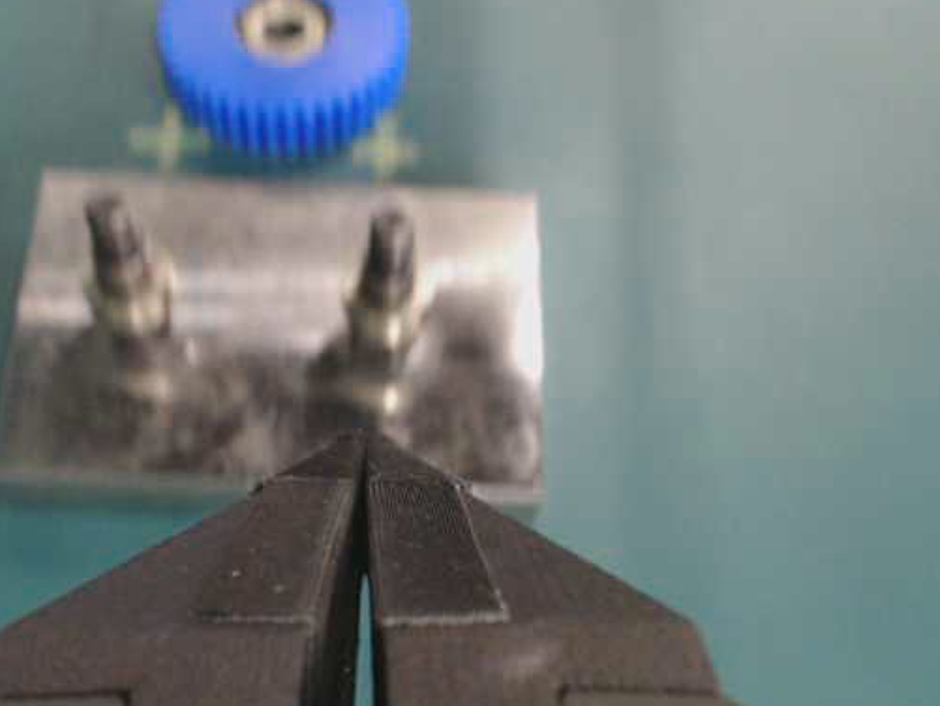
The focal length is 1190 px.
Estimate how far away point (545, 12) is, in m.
0.417
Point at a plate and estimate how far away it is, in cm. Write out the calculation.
Position in the image: (280, 213)
Opposite edges: (13, 323), (543, 355)
Size in the image = sqrt((543 - 13)^2 + (355 - 323)^2) = 531 px
Actual size ≈ 14.8 cm
Distance = focal length * actual size / size in the image = 1190 * 14.8 / 531 = 33.2 cm
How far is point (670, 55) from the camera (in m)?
0.410
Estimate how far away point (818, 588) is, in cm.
32.8
